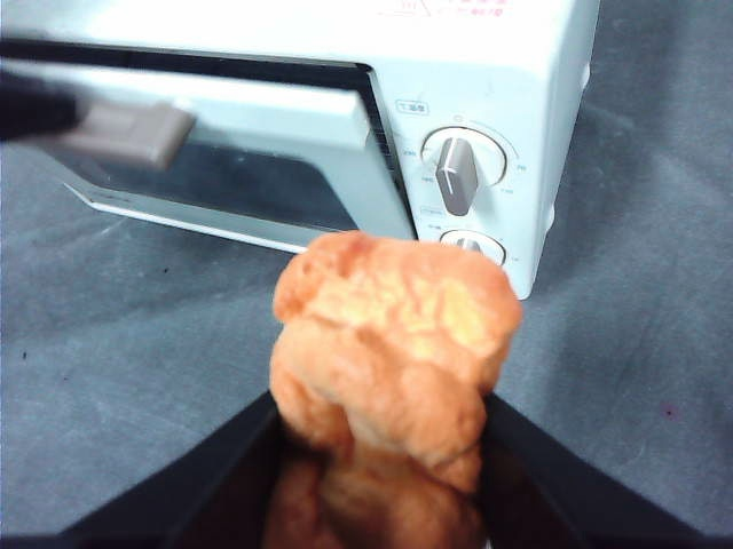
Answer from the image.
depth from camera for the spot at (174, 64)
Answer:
~9.1in
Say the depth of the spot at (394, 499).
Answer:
~3.4in
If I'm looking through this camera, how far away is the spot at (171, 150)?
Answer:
~8.5in
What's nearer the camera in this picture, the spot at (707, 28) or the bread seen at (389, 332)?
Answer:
the bread seen at (389, 332)
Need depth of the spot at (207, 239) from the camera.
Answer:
~17.0in
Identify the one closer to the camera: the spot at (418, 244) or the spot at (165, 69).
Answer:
the spot at (418, 244)
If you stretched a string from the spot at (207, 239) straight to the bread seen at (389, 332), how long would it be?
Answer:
~14.5in
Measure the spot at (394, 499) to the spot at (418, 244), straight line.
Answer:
~1.8in
